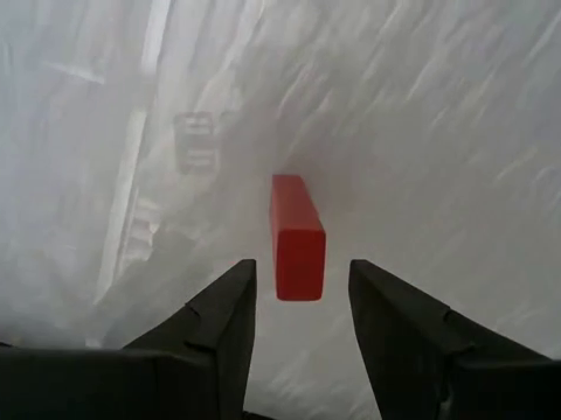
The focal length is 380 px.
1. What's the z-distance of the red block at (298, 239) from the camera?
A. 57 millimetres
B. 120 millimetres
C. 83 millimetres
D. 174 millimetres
B. 120 millimetres
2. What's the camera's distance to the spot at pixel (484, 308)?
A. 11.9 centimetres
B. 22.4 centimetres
B. 22.4 centimetres
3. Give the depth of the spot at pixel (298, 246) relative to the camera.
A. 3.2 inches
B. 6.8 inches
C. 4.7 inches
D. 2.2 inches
C. 4.7 inches
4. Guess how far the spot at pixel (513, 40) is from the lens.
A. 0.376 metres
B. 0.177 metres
B. 0.177 metres
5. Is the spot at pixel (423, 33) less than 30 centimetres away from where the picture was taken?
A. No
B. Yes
B. Yes
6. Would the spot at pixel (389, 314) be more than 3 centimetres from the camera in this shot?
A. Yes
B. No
A. Yes
